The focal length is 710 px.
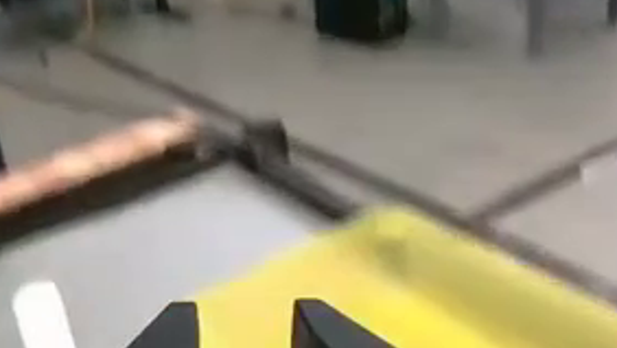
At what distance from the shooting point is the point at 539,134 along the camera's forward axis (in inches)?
105.19

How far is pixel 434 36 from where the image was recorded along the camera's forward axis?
3700mm

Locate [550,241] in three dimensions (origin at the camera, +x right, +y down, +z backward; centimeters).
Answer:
(65.5, 19.2, -209.5)

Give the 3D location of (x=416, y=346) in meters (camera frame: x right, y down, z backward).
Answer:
(0.069, 0.115, -0.483)

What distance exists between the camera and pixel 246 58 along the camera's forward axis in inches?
143.22

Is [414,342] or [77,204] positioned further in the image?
[77,204]

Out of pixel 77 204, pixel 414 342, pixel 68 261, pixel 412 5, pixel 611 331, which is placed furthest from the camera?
pixel 412 5

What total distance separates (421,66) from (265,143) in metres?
2.694

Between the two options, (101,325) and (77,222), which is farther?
(77,222)

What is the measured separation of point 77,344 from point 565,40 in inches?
132.75

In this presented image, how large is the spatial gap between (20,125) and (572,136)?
2.210 m

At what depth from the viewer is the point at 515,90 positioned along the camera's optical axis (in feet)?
9.996

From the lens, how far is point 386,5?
3651 mm

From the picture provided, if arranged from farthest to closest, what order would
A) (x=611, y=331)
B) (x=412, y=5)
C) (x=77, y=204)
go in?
(x=412, y=5), (x=77, y=204), (x=611, y=331)

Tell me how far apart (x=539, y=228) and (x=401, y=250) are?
5.695 feet

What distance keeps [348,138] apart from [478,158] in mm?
468

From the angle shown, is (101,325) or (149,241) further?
(149,241)

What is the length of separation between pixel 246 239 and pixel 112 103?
2759 millimetres

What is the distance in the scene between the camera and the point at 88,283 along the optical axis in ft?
1.825

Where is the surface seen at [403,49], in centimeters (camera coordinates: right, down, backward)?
(43.4, -59.3, -357.6)

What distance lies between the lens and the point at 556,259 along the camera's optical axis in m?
2.020

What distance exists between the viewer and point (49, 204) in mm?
663

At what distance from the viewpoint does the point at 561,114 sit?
9.204 ft
